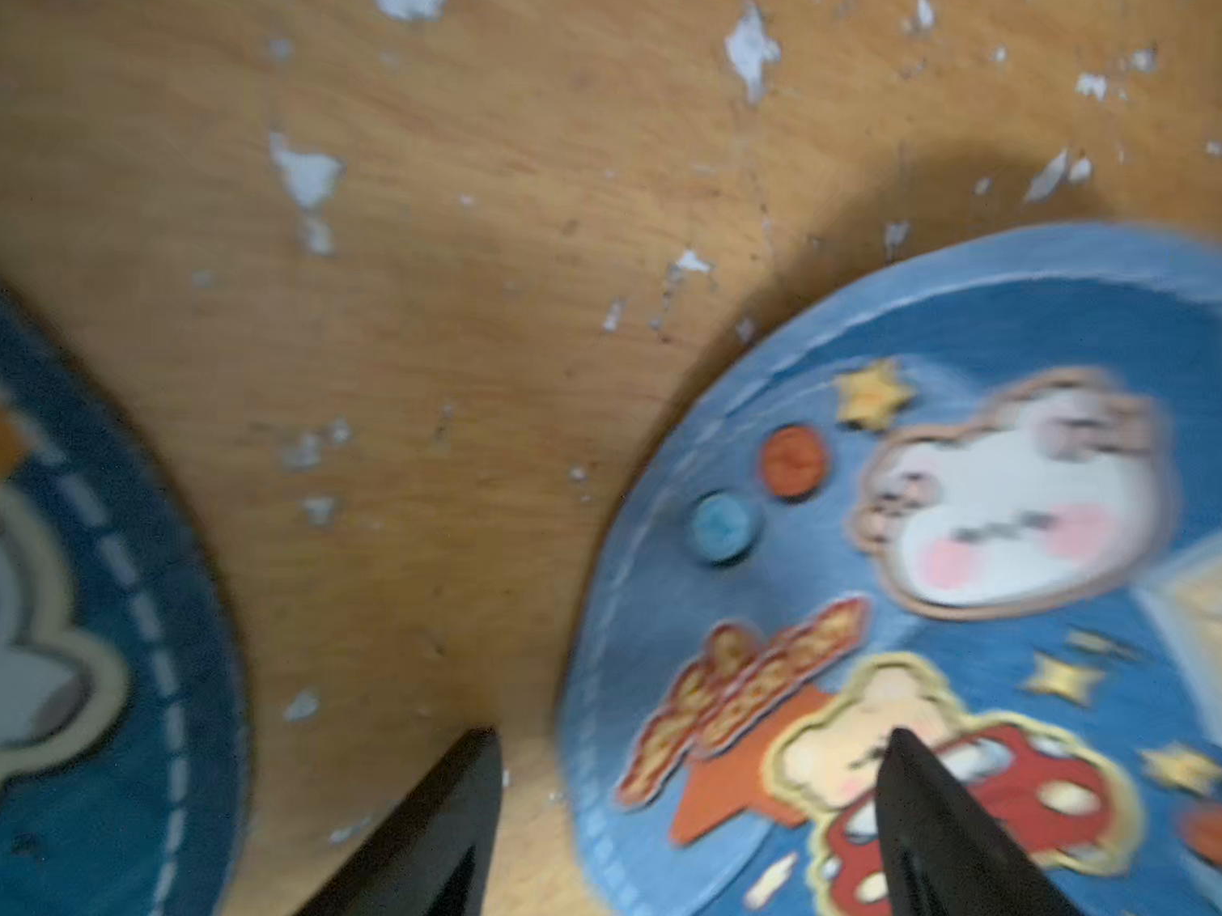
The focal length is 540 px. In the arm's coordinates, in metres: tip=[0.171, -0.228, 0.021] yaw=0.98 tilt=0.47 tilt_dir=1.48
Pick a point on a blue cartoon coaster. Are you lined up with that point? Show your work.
Blue cartoon coaster: pixel (1054, 562)
Where the gripper would land: (647, 718)
Error right in the picture ≈ 0.080 m
Error up in the picture ≈ 0.024 m
Picture right, in the arm's axes = (cos(yaw), sin(yaw)) = (cos(0.98), sin(0.98)) = (0.557, 0.830)
Picture up, in the arm's axes = (-sin(yaw), cos(yaw)) = (-0.830, 0.557)
Move = error right × picture right + error up × picture up = 0.080 × (0.557, 0.830) + 0.024 × (-0.830, 0.557) = (0.025, 0.080) m
New position = tip + move = (0.171, -0.228) + (0.025, 0.080) = (0.196, -0.148) m
Length of the move = √(0.025² + 0.080²) = 0.084 m
Lined up (within 0.02 m)? 0.084 ≥ 0.02, so no
